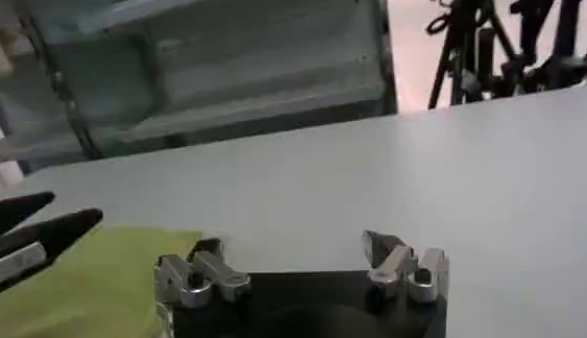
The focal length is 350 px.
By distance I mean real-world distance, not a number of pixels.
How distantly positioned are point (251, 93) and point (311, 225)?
976 mm

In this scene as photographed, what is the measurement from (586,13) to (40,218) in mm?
1464

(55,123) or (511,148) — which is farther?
(55,123)

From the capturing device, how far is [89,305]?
291mm

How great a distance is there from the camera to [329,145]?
0.486 meters

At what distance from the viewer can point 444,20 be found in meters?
1.116

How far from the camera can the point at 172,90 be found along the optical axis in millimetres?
1467

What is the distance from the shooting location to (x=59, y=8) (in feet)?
3.635

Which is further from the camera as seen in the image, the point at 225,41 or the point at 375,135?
the point at 225,41

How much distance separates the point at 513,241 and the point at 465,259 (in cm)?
3.9

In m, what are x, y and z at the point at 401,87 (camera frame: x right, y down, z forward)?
(0.408, -0.307, 1.300)

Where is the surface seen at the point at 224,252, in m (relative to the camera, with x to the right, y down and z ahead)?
(-0.063, 0.077, 0.315)

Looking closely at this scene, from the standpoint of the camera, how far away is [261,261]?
0.291 metres

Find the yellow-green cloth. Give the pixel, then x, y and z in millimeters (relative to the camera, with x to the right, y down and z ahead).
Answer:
(78, 294), at (-195, 114, 309)

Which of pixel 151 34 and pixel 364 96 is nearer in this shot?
pixel 364 96

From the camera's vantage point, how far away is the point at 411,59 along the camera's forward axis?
123.7 cm

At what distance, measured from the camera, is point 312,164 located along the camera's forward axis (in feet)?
1.456

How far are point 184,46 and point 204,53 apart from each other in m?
0.092
